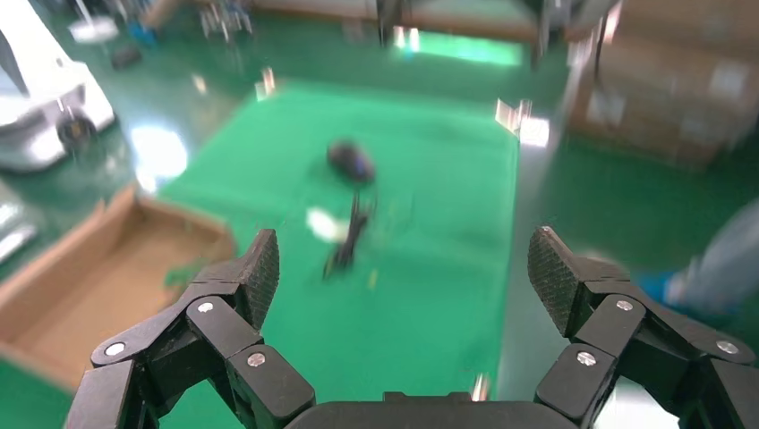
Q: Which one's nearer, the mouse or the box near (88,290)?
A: The box.
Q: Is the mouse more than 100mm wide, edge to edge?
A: No.
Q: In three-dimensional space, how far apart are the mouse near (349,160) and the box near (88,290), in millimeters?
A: Approximately 387mm.
